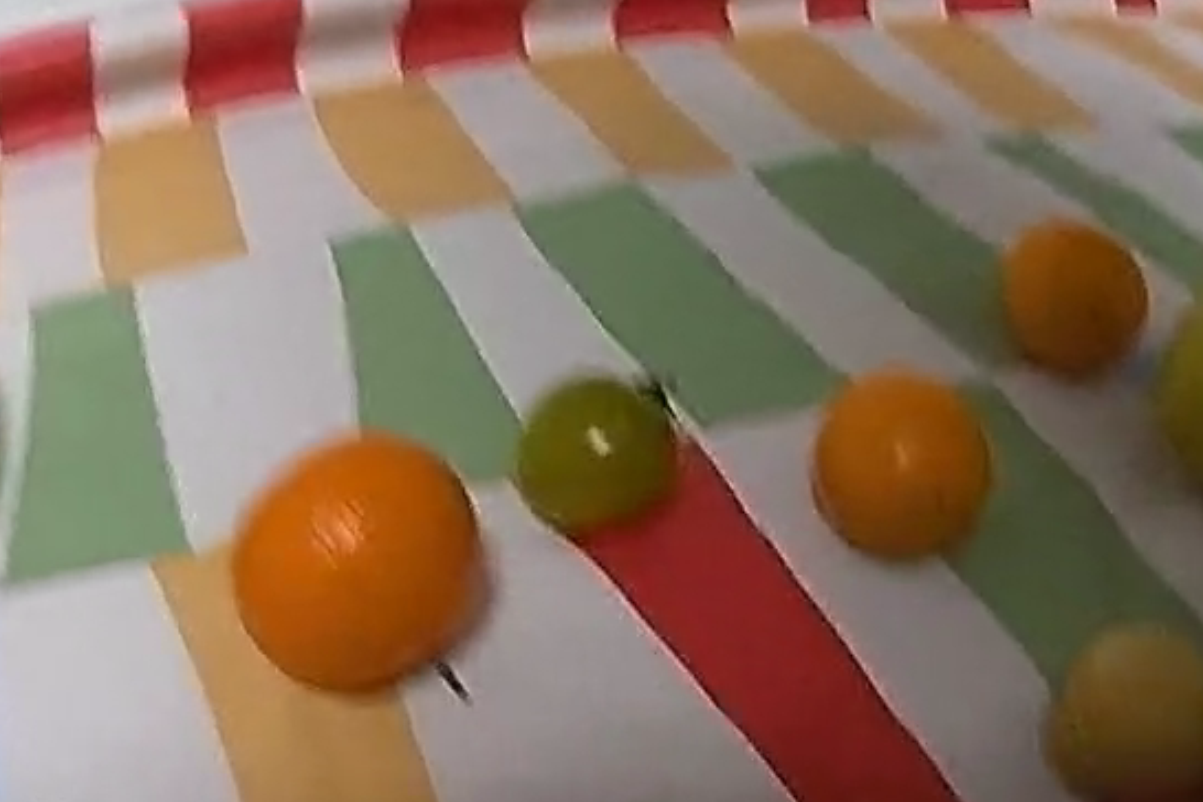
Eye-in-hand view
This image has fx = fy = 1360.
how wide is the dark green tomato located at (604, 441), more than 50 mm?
no

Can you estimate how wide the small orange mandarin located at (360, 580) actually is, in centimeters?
4 cm

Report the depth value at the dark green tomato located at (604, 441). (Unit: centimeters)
23 cm

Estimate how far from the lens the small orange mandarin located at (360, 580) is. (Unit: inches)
8 in

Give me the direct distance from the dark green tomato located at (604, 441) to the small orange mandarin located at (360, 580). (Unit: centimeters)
6 cm

